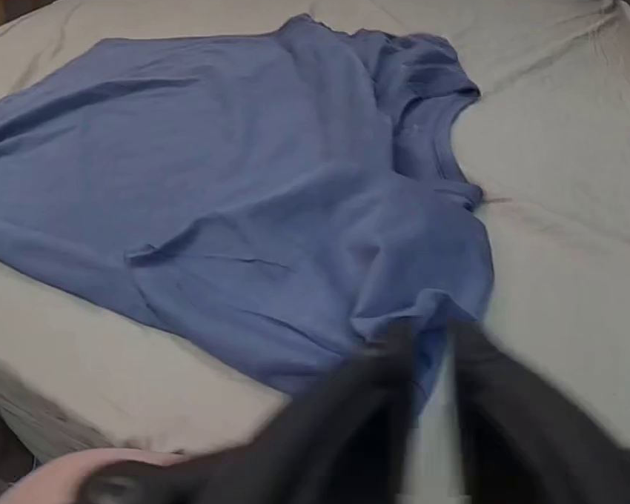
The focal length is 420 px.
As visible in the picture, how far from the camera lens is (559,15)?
25.05 inches

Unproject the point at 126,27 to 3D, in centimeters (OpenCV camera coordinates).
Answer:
(-42.1, -42.4, 75.1)

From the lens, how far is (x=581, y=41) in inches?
20.14

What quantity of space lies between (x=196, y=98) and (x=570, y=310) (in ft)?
1.217

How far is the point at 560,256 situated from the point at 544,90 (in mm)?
265

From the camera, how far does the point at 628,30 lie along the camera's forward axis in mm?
562

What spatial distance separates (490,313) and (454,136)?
18.8 cm

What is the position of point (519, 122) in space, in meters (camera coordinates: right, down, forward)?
(0.192, -0.119, 0.349)

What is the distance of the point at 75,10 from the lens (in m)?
0.997

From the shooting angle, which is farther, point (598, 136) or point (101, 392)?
point (598, 136)

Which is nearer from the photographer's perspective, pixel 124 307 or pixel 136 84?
pixel 124 307

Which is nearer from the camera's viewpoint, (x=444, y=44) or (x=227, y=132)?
(x=227, y=132)

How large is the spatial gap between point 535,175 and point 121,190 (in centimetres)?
32.5

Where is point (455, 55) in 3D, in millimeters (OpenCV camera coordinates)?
(172, -246, 468)

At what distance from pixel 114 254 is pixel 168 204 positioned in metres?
0.054

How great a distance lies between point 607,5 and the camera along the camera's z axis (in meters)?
0.716

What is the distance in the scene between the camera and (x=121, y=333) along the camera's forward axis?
0.774 ft

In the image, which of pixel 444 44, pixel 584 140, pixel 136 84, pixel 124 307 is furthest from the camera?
pixel 444 44

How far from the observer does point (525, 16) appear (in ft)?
2.052

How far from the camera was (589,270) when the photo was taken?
0.219 meters

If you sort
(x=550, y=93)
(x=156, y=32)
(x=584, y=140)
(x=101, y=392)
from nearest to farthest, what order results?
1. (x=101, y=392)
2. (x=584, y=140)
3. (x=550, y=93)
4. (x=156, y=32)

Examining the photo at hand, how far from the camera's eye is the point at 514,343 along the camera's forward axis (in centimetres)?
20.0

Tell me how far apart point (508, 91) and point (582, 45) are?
0.866 ft
